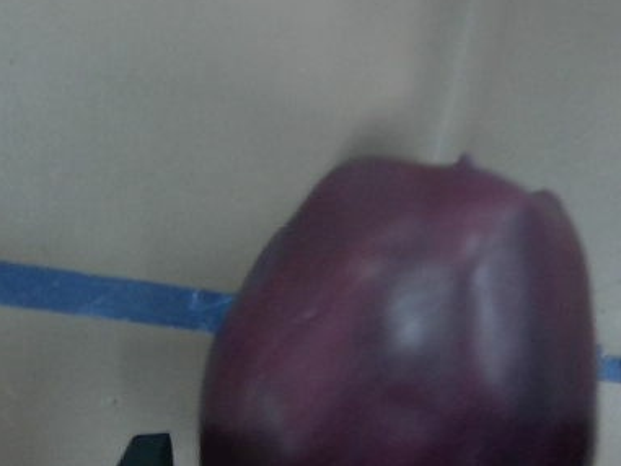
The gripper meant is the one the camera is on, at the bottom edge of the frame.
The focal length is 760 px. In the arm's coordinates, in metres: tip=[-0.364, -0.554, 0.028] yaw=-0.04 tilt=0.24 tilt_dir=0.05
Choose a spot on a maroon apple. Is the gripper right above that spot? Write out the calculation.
Maroon apple: at (398, 393)
Where the gripper would land: (398, 446)
Gap right in the picture ≈ -0.003 m
Gap up in the picture ≈ 0.016 m
Picture right, in the arm's axes = (cos(yaw), sin(yaw)) = (cos(-0.04), sin(-0.04)) = (0.999, -0.040)
Picture up, in the arm's axes = (-sin(yaw), cos(yaw)) = (0.040, 0.999)
Move = gap right × picture right + gap up × picture up = -0.003 × (0.999, -0.040) + 0.016 × (0.040, 0.999) = (-0.002, 0.016) m
New position = tip + move = (-0.364, -0.554) + (-0.002, 0.016) = (-0.366, -0.538) m
Distance to move = √((-0.002)² + 0.016²) = 0.016 m
Lined up (within 0.02 m)? 0.016 < 0.02, so yes
